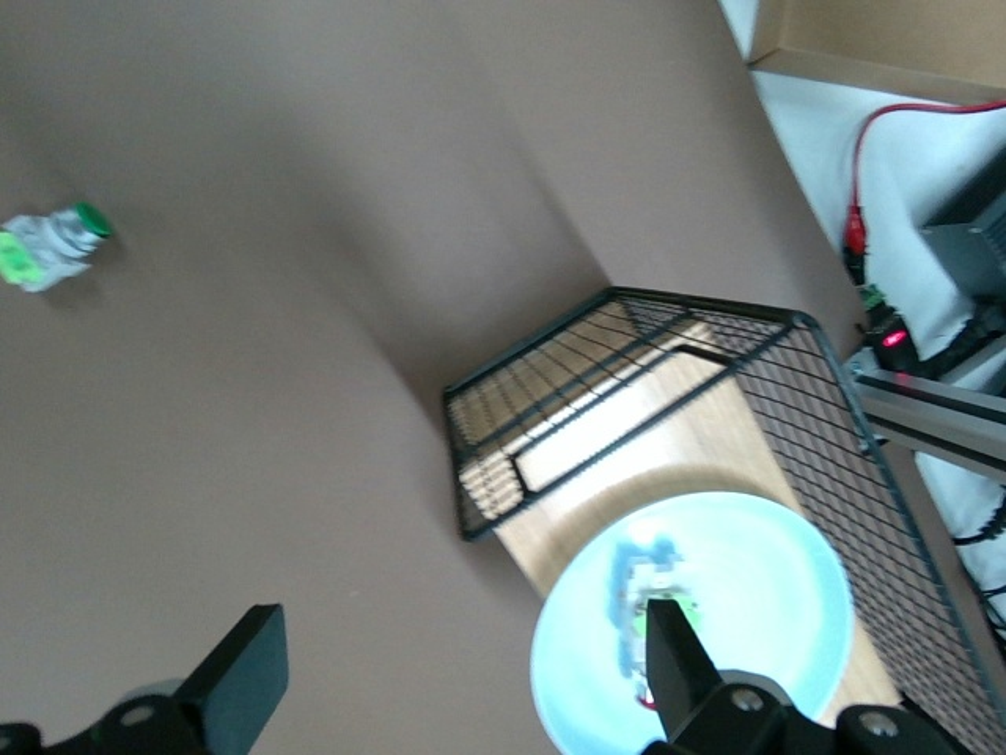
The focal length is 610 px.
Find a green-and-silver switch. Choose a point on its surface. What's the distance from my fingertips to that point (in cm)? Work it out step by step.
Where the fingertips would meet: at (469, 614), depth: about 16.4 cm
Green-and-silver switch: at (47, 246), depth: about 38.6 cm
Ahead = object depth - fingertip depth = 38.6 - 16.4 = 22.2 cm
Right of the fingertips: about -28.4 cm
Down from the fingertips: about -15.1 cm
Straight-line distance = sqrt(ahead^2 + right^2 + down^2) = sqrt(22.2^2 + (-28.4)^2 + (-15.1)^2) = 39.1 cm
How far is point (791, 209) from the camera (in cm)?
47.4
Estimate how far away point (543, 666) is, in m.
0.325
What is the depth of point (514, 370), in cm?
43.8
